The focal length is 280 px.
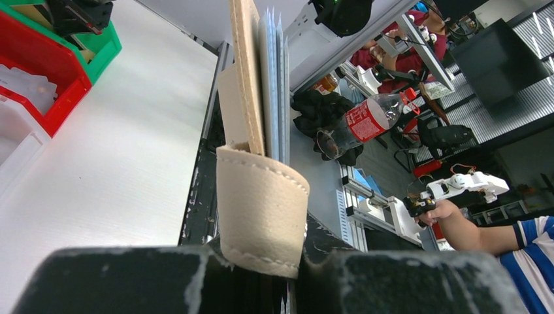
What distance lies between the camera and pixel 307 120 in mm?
905

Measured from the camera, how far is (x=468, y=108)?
3.783m

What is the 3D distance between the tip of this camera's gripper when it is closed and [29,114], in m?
0.391

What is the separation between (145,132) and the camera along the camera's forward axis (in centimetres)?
53.6

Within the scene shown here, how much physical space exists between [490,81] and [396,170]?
1618 mm

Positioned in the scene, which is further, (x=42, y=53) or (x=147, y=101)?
(x=147, y=101)

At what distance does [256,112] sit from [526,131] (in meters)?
4.336

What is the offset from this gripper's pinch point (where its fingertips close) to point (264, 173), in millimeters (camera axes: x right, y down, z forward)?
(-2, -15, -79)

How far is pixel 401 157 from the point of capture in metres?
4.217

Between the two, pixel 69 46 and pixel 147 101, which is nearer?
pixel 69 46

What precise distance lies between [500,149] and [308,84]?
3828 millimetres

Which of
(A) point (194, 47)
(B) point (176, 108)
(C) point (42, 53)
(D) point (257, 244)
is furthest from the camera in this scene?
(A) point (194, 47)

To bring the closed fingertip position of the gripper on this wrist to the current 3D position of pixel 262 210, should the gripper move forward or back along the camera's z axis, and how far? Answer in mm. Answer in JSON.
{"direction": "back", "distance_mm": 80}

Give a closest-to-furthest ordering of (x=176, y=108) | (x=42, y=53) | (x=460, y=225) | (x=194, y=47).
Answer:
(x=42, y=53)
(x=176, y=108)
(x=194, y=47)
(x=460, y=225)

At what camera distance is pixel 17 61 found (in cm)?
43.0

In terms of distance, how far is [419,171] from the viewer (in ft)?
14.111

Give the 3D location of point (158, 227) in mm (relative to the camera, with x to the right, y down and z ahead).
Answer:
(-207, 117, 473)

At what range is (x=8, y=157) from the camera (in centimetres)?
34.7

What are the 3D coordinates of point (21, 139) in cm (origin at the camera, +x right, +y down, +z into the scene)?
(-35.6, -2.6, 38.2)

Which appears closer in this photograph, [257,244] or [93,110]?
[257,244]

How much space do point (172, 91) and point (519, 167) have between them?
14.139 ft

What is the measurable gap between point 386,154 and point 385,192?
2.632ft

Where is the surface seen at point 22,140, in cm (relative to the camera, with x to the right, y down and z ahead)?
(-35.5, -2.3, 38.4)

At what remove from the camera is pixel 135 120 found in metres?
0.534

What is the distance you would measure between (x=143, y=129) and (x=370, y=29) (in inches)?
26.02

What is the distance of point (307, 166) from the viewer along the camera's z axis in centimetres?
85.2

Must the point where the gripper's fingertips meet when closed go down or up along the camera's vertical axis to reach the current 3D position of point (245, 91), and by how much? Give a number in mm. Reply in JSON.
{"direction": "up", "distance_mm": 36}
